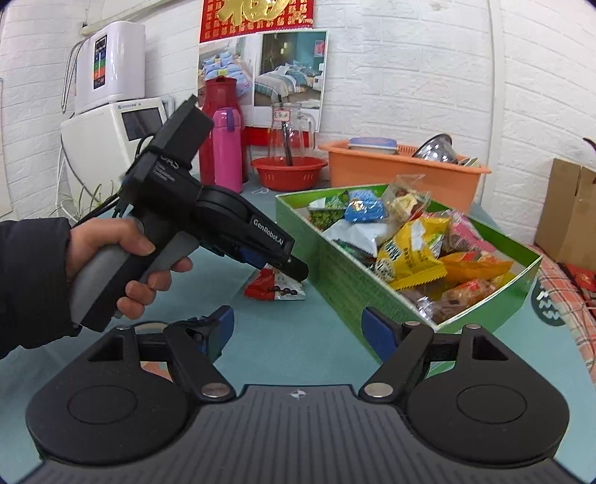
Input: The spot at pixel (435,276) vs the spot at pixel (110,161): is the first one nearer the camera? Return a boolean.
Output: True
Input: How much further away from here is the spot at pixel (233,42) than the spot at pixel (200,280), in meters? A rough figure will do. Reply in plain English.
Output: The spot at pixel (233,42) is farther by 0.30 meters.
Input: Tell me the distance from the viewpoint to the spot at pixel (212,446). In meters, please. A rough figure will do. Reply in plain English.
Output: Maybe 0.04 meters.
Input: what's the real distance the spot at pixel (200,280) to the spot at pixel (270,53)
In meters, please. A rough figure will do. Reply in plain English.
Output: 0.60 meters
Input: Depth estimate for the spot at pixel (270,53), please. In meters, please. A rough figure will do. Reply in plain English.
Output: Looks like 0.58 meters.
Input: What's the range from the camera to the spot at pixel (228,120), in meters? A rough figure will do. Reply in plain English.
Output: Depth: 0.51 meters.
